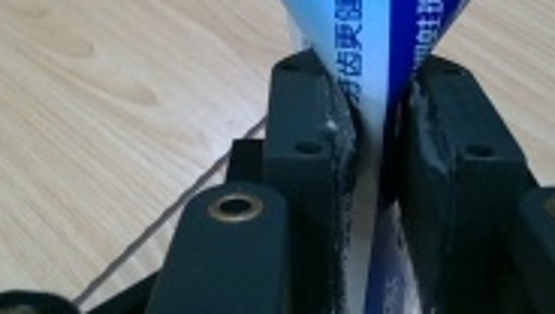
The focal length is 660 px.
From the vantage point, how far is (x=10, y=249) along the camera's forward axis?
29.0cm

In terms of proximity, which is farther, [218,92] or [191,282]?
[218,92]

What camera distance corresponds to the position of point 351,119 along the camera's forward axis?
0.310ft

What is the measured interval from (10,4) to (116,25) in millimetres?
64

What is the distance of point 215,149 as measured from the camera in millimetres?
311

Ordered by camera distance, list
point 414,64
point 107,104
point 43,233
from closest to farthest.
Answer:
point 414,64, point 43,233, point 107,104

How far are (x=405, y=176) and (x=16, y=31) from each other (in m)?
0.314

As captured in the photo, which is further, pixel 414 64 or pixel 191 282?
pixel 414 64

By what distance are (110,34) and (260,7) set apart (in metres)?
0.082

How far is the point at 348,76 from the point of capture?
0.307 feet

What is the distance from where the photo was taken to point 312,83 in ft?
0.306

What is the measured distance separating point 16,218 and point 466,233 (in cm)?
26.0

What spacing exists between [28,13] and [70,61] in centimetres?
4.7

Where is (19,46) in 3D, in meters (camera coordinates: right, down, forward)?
(-0.136, -0.059, 0.350)

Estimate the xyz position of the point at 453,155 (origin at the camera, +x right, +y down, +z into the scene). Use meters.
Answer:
(0.021, 0.000, 0.076)

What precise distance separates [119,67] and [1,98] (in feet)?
0.193

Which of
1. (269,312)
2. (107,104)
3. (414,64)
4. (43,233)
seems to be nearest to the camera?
(269,312)

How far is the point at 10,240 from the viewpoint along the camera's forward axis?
29.2 cm

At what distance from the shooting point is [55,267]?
28.5 centimetres

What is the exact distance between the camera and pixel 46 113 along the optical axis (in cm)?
32.7

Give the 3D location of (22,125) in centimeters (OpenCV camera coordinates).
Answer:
(-12.3, -1.6, 32.3)

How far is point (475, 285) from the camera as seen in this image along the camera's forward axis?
0.080 meters
